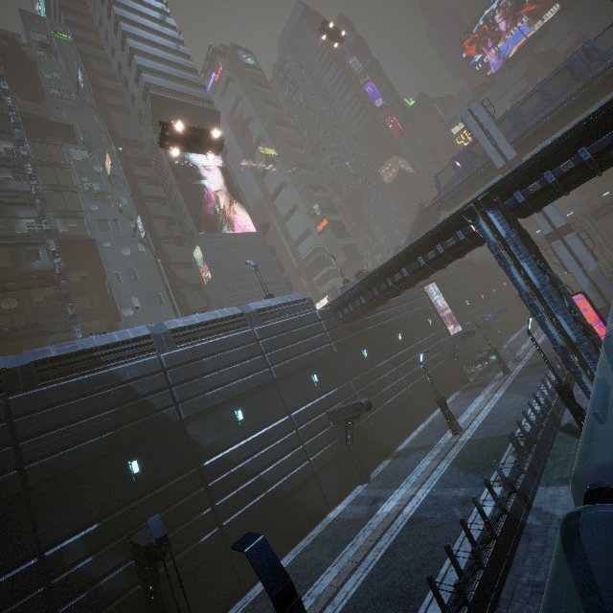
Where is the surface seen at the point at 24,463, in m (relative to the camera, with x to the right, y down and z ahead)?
(-10.88, 6.04, 11.82)

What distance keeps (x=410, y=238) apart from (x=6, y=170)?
46.5 meters

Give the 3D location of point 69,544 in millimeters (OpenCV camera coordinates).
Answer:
(-8919, 8955, 11531)

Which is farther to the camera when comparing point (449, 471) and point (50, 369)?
point (449, 471)

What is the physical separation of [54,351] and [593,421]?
2556 centimetres

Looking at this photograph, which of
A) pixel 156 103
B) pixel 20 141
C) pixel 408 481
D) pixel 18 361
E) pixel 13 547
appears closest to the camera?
pixel 13 547

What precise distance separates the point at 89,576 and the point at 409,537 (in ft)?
40.6

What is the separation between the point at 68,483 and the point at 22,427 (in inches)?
113

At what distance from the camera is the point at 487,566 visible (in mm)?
8617

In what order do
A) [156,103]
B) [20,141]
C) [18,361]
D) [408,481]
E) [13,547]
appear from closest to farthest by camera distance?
1. [13,547]
2. [18,361]
3. [408,481]
4. [20,141]
5. [156,103]

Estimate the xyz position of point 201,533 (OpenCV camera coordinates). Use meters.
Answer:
(-4.77, 10.34, 13.94)

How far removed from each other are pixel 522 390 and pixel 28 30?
209 feet

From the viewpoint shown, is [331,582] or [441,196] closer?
[331,582]

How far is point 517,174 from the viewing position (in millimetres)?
14836

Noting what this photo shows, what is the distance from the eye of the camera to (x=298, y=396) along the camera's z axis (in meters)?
20.3

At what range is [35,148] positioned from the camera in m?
30.5

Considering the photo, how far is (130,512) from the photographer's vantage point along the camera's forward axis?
12891 millimetres

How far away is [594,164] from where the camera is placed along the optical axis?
519 inches

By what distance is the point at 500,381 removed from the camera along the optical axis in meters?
26.9

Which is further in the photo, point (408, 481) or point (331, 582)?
point (408, 481)

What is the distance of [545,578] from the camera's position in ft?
27.1

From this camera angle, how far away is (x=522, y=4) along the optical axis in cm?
7988

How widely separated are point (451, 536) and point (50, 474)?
51.3 feet
